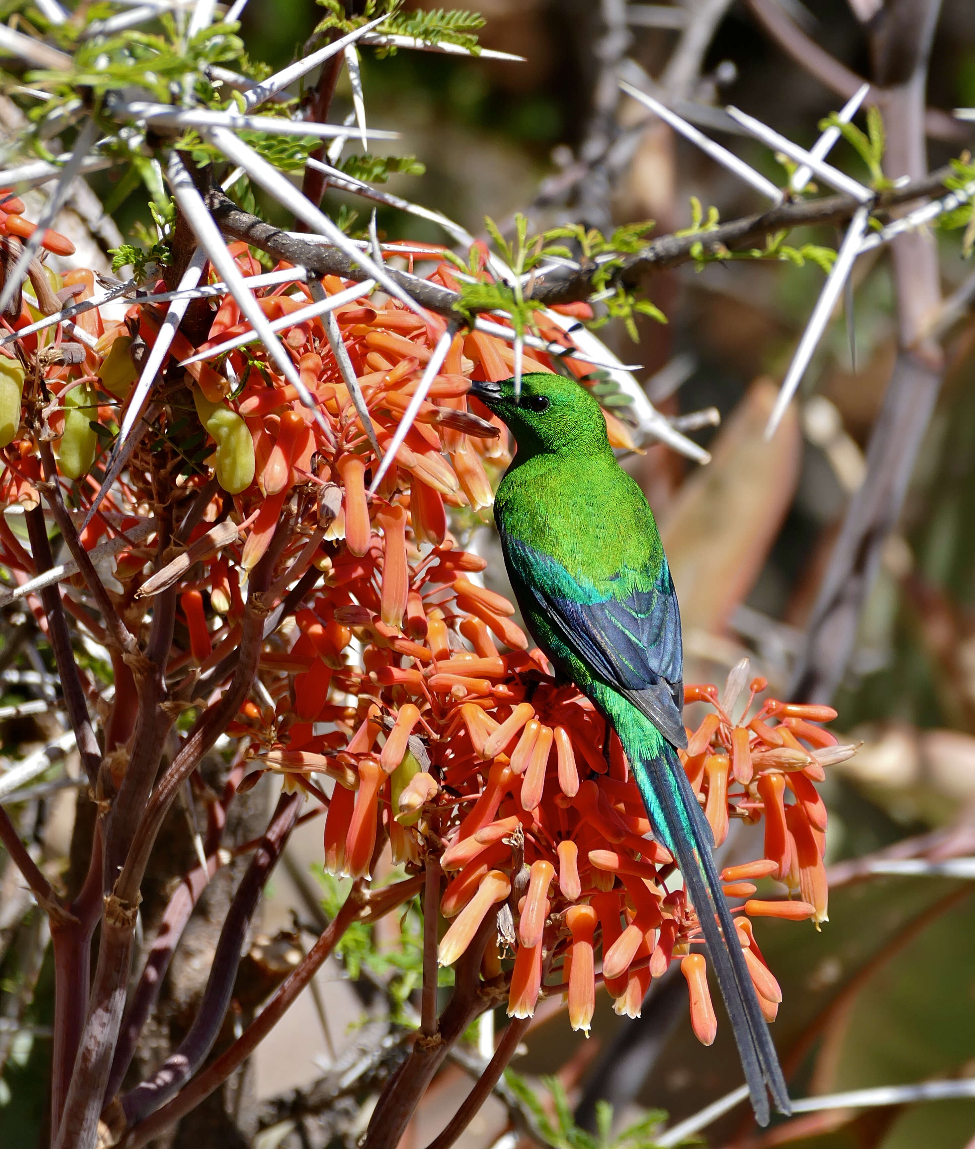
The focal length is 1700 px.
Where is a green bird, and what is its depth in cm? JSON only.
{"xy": [615, 644], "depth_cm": 58.6}
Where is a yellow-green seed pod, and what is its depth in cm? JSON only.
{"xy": [228, 444], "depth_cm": 44.6}
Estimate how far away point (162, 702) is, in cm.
47.8
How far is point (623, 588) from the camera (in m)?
0.62
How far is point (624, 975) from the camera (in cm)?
47.5
